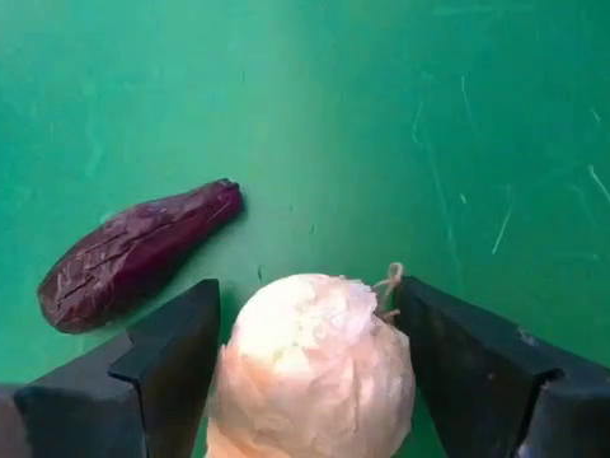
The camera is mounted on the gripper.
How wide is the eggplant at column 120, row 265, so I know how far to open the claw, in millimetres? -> 22
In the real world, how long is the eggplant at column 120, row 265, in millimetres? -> 58
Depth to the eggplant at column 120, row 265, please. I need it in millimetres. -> 100
